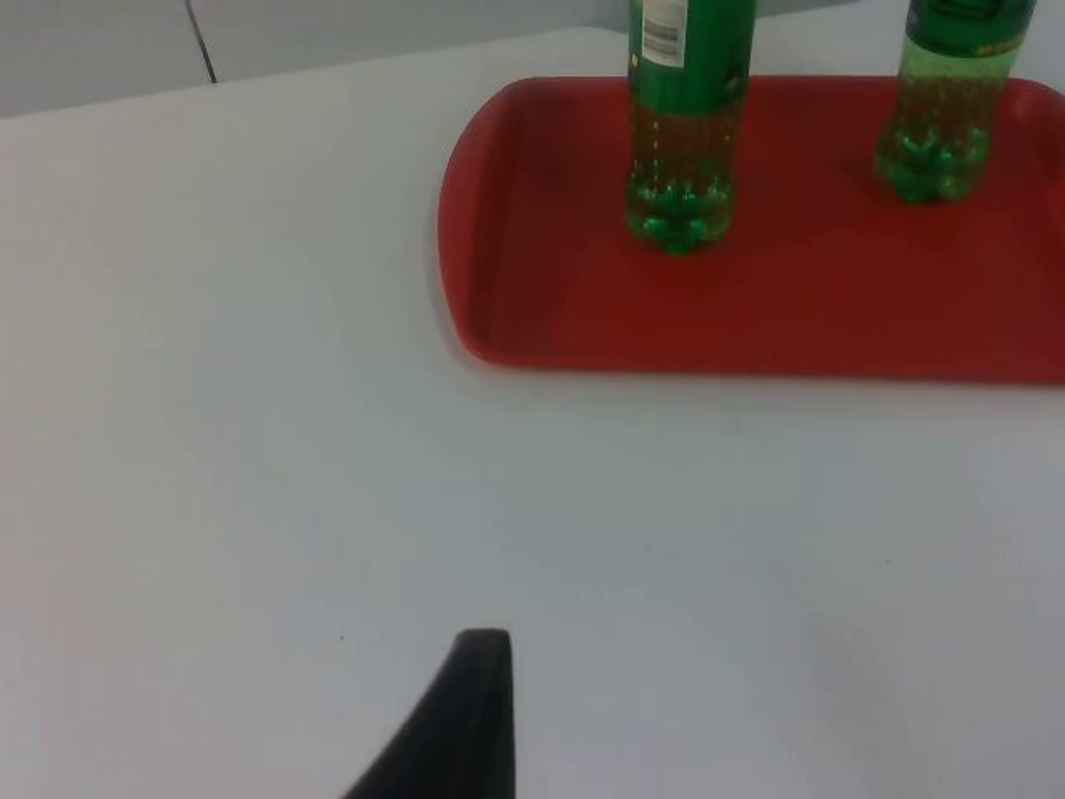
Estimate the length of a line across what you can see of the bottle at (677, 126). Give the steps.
True span ≈ 5.4 cm
Opposite edges: (632, 126), (738, 127)
Span in pixels = √((738 − 632)² + (127 − 126)²) = 106 px
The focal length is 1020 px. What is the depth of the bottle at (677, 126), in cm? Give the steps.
Distance = focal length × true span / span in pixels = 1020 × 5.4 / 106 = 52.0 cm
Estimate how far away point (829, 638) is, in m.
0.43
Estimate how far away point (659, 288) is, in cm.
56.0
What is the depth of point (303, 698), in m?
0.42
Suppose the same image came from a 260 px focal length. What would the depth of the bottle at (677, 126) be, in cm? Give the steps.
Distance = focal length × true span / span in pixels = 260 × 5.4 / 106 = 13.2 cm
